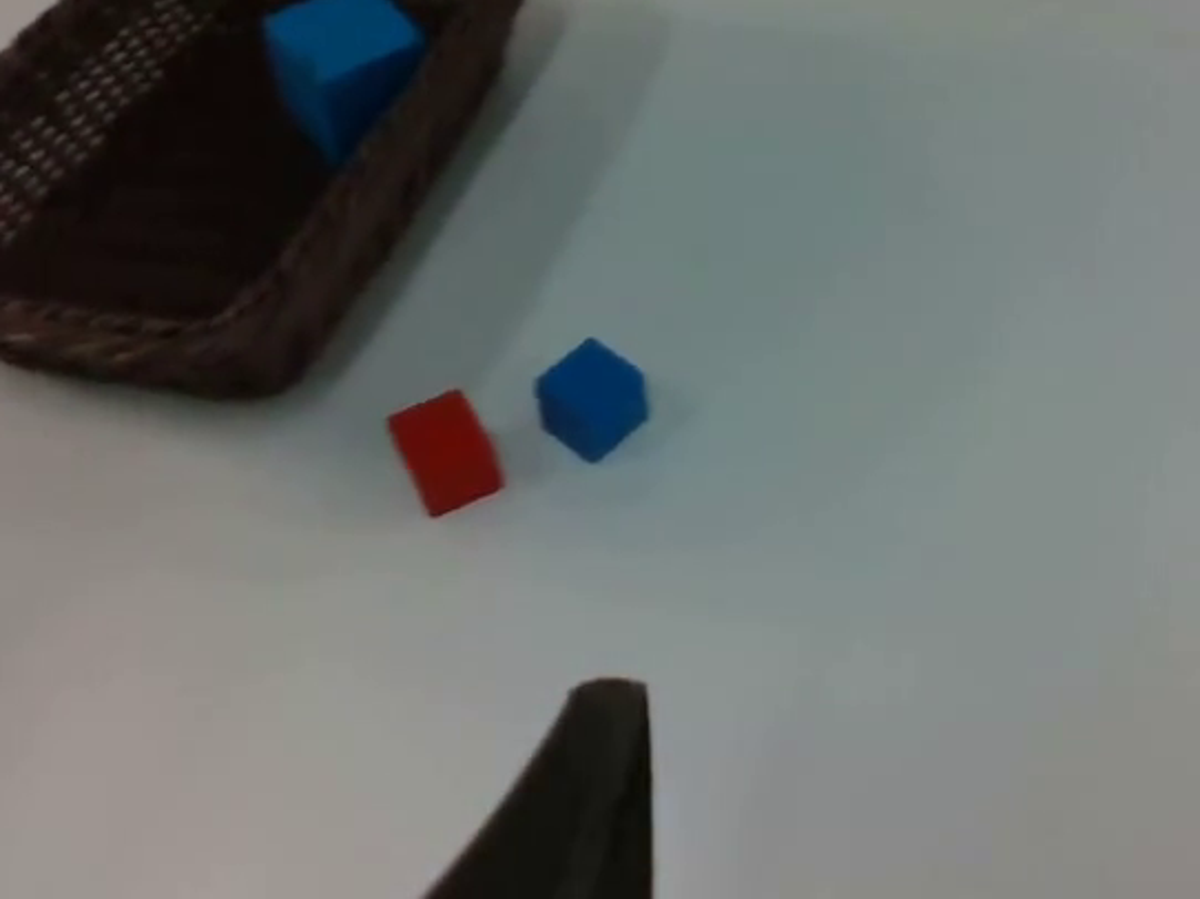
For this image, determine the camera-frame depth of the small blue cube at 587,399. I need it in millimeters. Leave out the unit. 476
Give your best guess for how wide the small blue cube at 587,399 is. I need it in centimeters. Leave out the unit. 4.0
